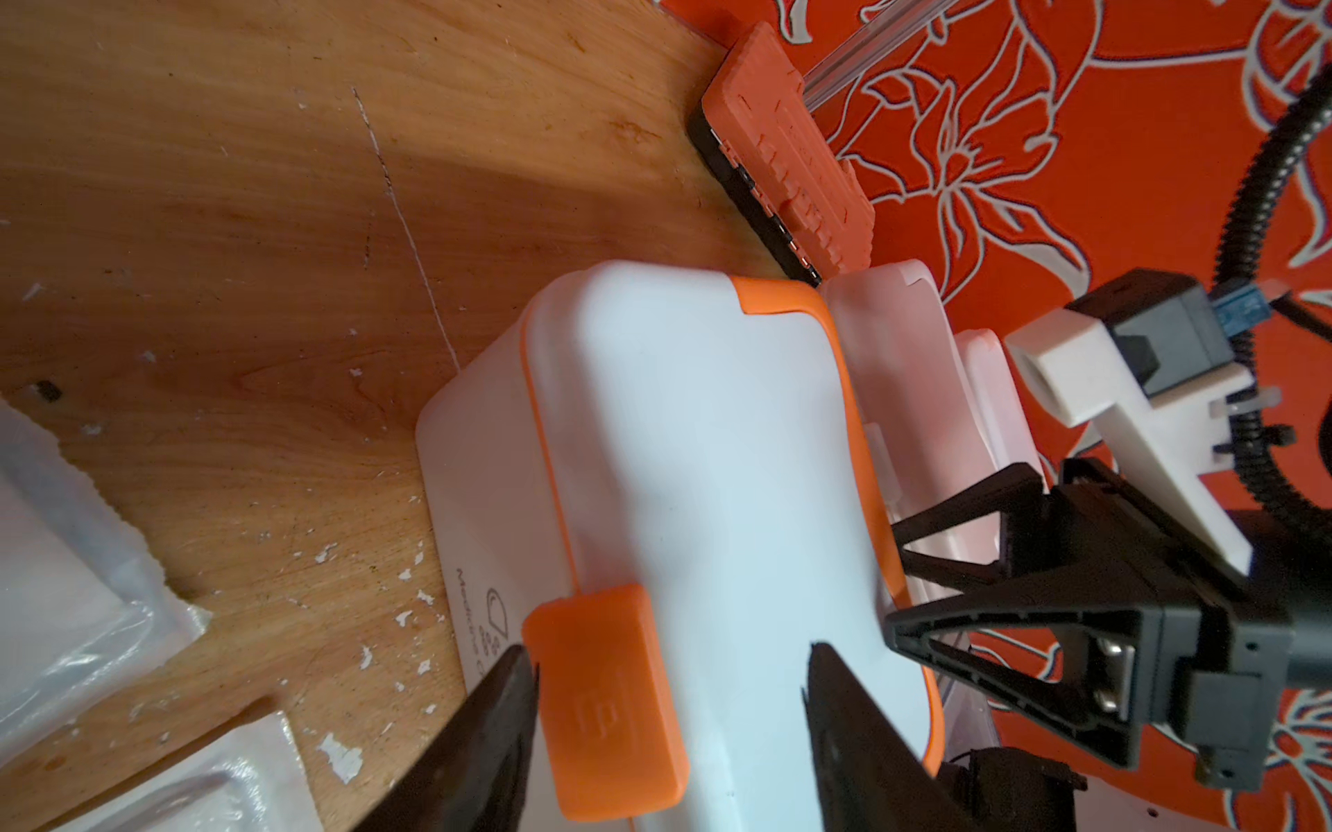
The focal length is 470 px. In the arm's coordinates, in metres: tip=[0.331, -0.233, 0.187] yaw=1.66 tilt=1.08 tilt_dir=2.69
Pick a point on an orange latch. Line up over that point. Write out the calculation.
Orange latch: at (607, 692)
Going straight down, the gripper lands at: (633, 661)
Offset right in the image: about -0.004 m
Offset up in the image: about -0.007 m
Image right, in the arm's axes = (cos(yaw), sin(yaw)) = (cos(1.66), sin(1.66)) = (-0.089, 0.996)
Image up, in the arm's axes = (-sin(yaw), cos(yaw)) = (-0.996, -0.089)
Move = offset right * image right + offset up * image up = -0.004 * (-0.089, 0.996) + (-0.007) * (-0.996, -0.089) = (0.007, -0.003) m
Goal = tip + move = (0.331, -0.233) + (0.007, -0.003) = (0.338, -0.236) m
Length of the move = sqrt(0.007^2 + (-0.003)^2) = 0.008 m
Lined up before the move (within 0.02 m)? 0.008 < 0.02, so yes
